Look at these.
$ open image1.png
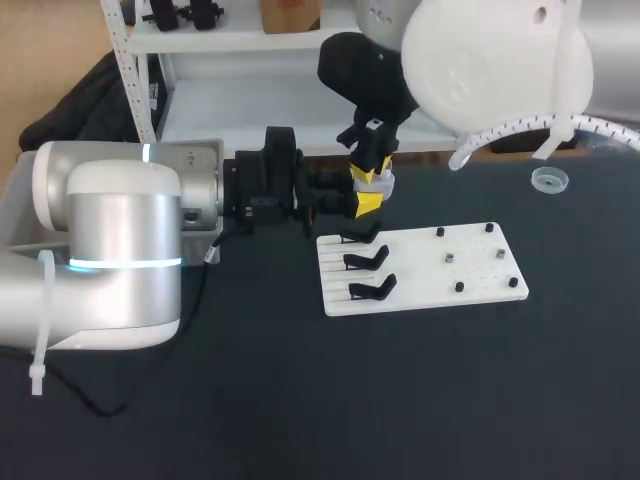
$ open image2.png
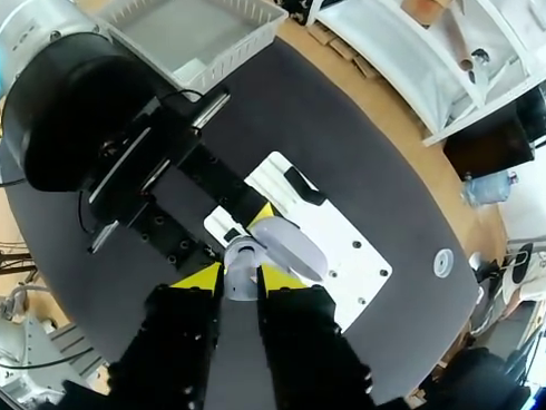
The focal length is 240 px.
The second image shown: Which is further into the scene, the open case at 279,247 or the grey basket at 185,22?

the grey basket

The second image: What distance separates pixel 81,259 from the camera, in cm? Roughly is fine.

29 cm

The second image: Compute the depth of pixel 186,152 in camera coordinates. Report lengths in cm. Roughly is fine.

12 cm

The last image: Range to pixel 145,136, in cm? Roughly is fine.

11 cm

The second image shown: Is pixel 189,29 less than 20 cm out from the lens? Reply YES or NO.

NO

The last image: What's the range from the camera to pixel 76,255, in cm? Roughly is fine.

29 cm

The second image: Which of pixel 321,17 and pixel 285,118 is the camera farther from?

pixel 321,17

